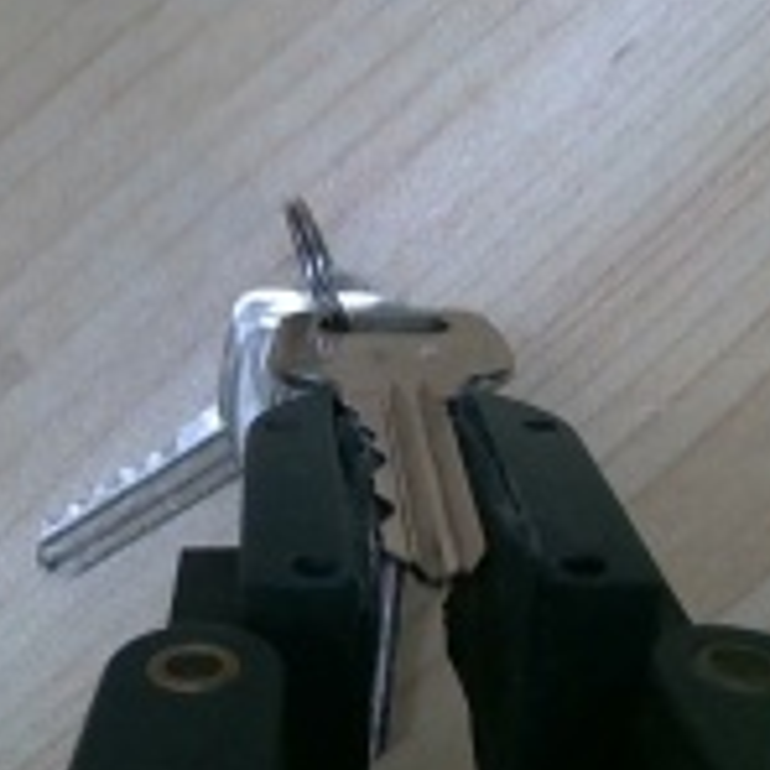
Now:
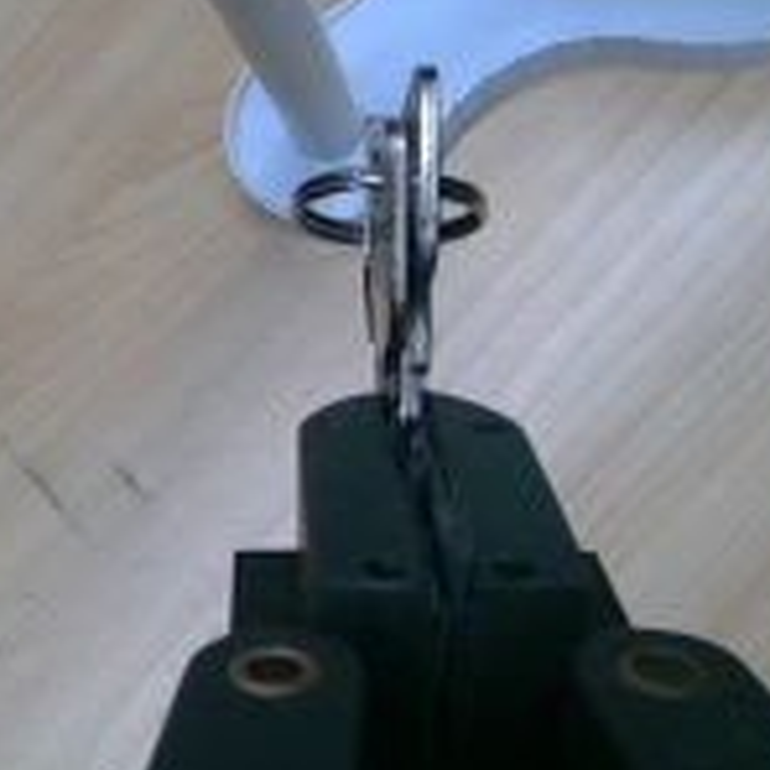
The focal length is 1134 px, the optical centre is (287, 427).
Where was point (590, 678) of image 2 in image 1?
on the gripper
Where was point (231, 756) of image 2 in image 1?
on the gripper
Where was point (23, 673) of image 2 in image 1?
out of view
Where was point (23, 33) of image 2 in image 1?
out of view
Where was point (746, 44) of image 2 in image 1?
out of view
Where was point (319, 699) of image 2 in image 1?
on the gripper
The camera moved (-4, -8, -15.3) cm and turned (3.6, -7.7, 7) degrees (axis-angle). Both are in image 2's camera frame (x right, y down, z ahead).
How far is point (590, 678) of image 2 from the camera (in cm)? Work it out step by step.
Match in image 1: it moves with the camera, so can't triangulate
Estimated depth ≈ 7.3 cm
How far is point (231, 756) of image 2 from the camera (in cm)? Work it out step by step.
Match in image 1: it moves with the camera, so can't triangulate
Estimated depth ≈ 6.5 cm
